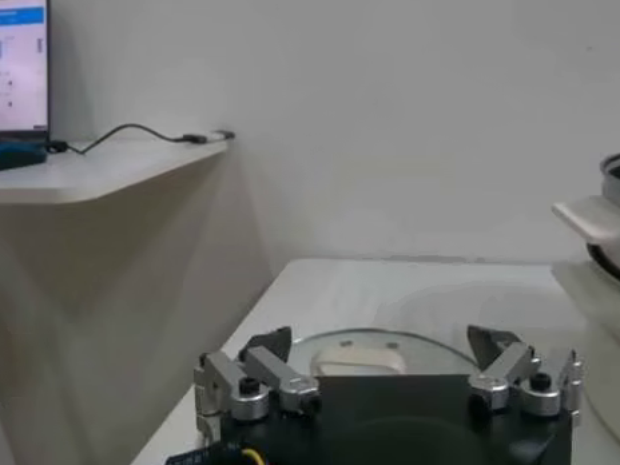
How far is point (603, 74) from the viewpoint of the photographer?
0.572 meters

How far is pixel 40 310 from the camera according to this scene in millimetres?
1004

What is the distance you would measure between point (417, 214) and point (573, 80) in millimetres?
301

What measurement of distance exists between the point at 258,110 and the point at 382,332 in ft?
1.386

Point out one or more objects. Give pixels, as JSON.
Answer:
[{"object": "cover", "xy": [328, 344]}]

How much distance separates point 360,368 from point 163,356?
683 mm

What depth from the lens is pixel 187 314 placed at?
89.9 centimetres

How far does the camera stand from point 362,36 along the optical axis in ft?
2.154

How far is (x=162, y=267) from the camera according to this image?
2.893ft

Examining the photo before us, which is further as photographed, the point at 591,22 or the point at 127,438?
the point at 127,438

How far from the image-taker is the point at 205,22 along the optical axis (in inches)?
28.44

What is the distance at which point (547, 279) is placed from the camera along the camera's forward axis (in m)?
0.617

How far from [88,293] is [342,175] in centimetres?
59.4

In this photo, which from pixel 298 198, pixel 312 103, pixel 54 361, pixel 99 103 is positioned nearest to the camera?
pixel 312 103

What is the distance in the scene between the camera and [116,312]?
947 mm

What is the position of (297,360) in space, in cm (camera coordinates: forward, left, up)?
(49.8, 1.3, -14.3)

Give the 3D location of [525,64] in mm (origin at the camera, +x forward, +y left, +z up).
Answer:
(600, -312, 242)

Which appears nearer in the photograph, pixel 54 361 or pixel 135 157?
pixel 135 157
